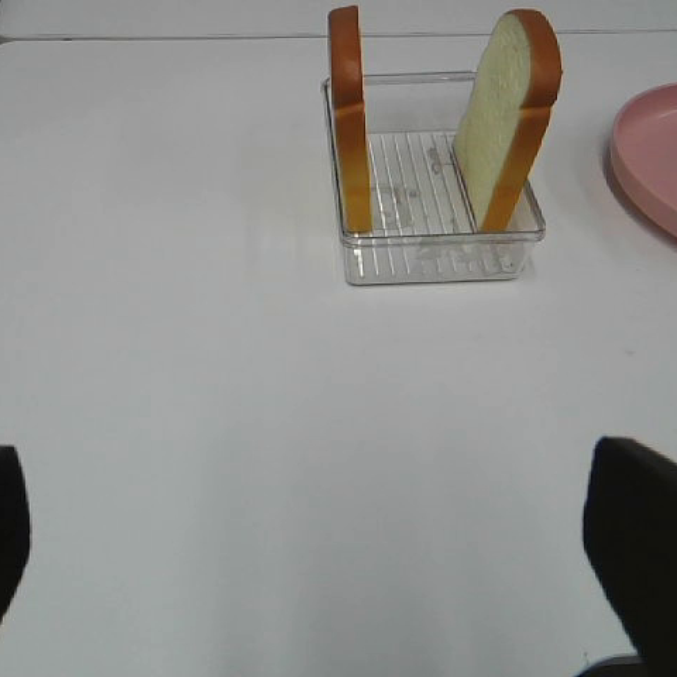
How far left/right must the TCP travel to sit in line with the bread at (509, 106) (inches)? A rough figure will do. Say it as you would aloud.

right: five inches

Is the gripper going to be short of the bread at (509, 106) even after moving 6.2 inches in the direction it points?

yes

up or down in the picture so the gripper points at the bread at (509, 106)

up

